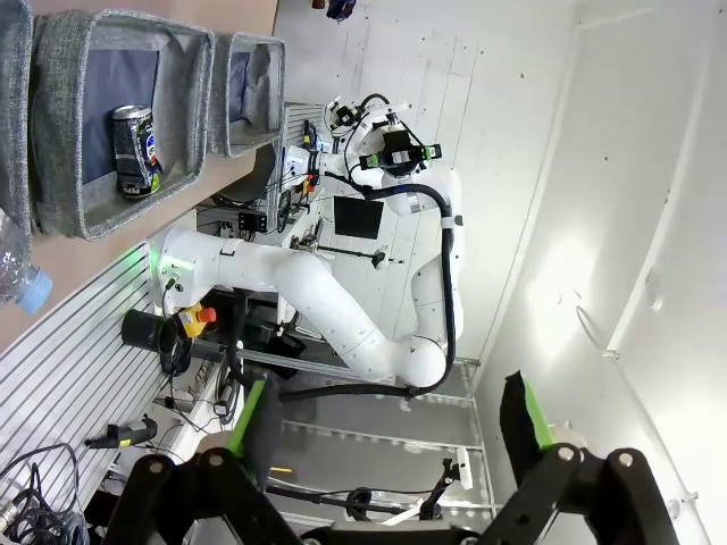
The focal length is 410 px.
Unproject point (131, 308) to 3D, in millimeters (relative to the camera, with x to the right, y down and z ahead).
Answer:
(-514, 64, 794)

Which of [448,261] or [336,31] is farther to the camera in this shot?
[336,31]

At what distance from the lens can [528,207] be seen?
3708 mm

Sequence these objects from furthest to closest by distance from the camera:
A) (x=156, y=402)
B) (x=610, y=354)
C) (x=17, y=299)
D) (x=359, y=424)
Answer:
(x=359, y=424) → (x=610, y=354) → (x=156, y=402) → (x=17, y=299)

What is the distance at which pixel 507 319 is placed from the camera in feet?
13.444

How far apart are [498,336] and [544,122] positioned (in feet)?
7.475

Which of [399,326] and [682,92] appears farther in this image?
[399,326]

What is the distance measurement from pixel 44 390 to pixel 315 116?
2.156 metres

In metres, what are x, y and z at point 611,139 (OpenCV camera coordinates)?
(1.733, -0.992, 2.448)

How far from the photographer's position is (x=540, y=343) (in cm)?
329.8

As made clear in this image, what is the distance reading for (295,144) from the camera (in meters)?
2.034

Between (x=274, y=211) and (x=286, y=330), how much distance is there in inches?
35.59

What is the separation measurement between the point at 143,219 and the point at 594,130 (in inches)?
124.57

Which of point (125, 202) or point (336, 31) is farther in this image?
point (336, 31)

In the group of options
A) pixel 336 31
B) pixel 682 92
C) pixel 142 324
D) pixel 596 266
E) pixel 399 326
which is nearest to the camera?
pixel 142 324

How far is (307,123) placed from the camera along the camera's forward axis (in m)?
2.188

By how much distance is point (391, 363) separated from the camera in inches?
35.54

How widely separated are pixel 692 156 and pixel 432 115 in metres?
2.237

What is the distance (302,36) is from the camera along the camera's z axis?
3.058 m

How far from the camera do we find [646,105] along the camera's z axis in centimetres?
200.8

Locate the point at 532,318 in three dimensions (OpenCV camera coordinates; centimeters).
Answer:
(149.8, 36.0, 353.3)

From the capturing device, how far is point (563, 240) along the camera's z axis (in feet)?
10.211

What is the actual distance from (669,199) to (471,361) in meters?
3.101
